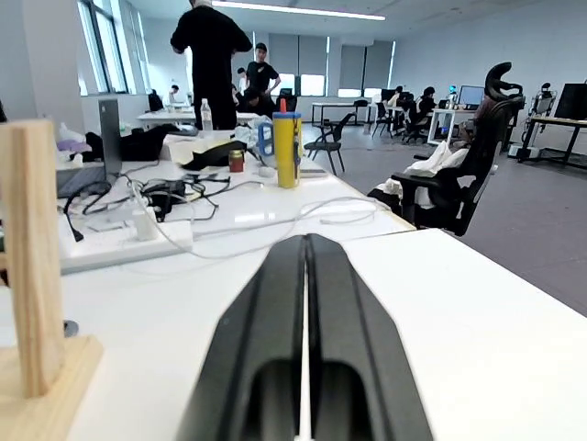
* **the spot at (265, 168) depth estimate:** 100.4 cm
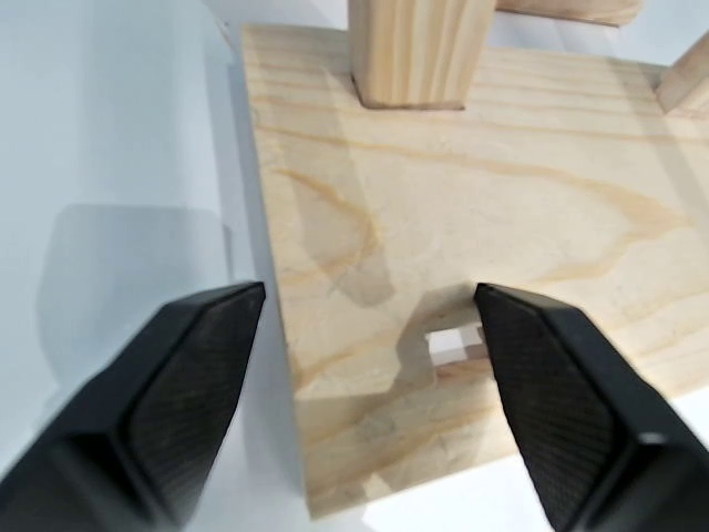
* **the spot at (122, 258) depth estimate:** 11.5 cm
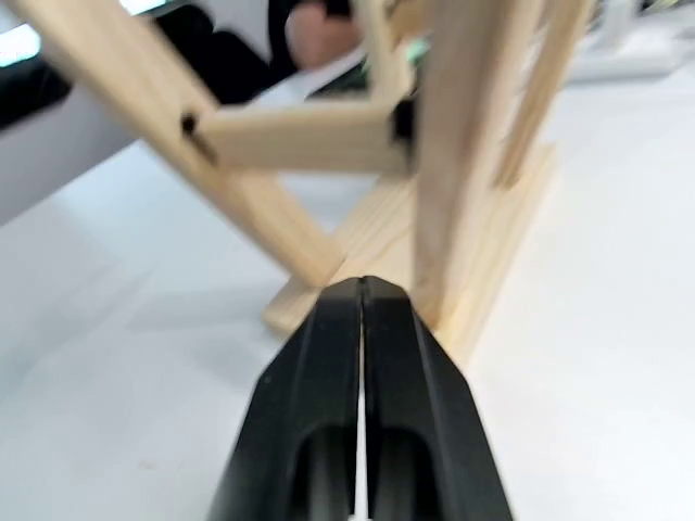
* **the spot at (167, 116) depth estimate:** 13.5 cm
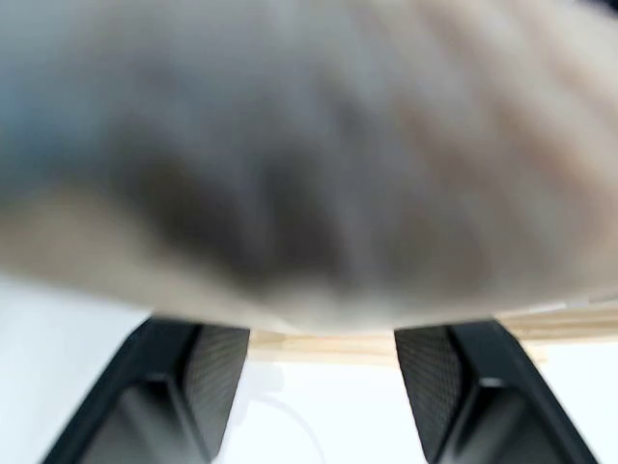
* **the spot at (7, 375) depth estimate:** 19.6 cm
